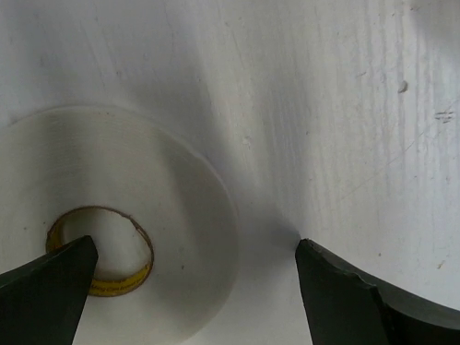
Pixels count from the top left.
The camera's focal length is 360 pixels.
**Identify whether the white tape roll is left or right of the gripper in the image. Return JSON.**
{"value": "left"}

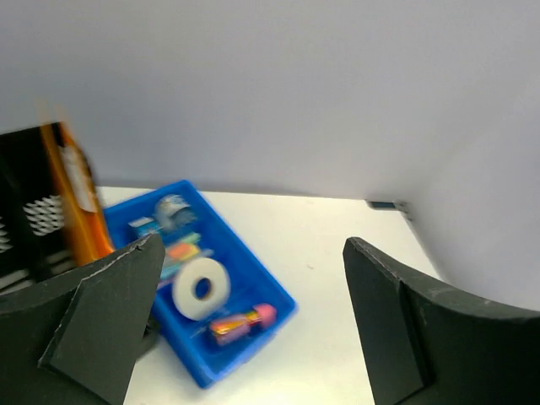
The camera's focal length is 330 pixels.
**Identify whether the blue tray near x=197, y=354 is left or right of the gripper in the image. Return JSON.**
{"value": "left"}

